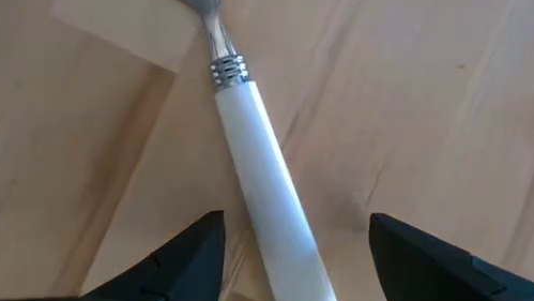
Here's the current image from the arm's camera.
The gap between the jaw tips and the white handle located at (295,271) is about 1.4 cm.
